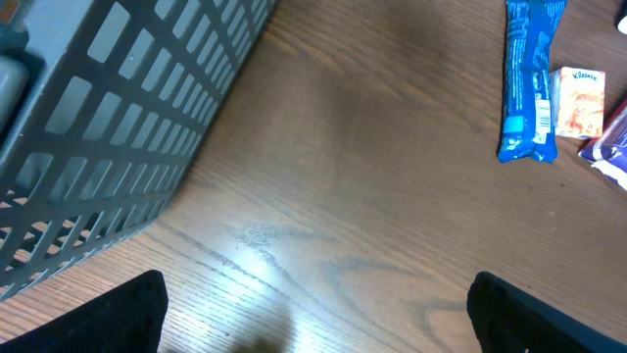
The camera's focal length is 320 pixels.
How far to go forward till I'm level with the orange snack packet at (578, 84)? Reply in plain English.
In the pointing direction, the distance still to close between the jaws and the orange snack packet at (578, 84) is 29.1 cm.
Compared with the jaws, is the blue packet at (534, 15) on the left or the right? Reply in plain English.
Measured against the claw, the blue packet at (534, 15) lies right.
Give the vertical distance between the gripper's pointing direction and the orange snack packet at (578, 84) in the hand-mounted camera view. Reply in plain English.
The up/down offset of the orange snack packet at (578, 84) from the tool axis, in the tool frame, is 1.0 cm up.
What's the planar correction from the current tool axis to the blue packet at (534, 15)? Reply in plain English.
To line the gripper up with the blue packet at (534, 15) in its own frame, it should move 24.9 cm to the right and 8.0 cm up.
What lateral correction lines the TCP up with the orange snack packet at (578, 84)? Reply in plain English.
The lateral move that lines the hand up with the orange snack packet at (578, 84) is 29.4 cm to the right.
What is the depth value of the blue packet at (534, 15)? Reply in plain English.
In this image, the depth of the blue packet at (534, 15) is roughly 35.7 cm.
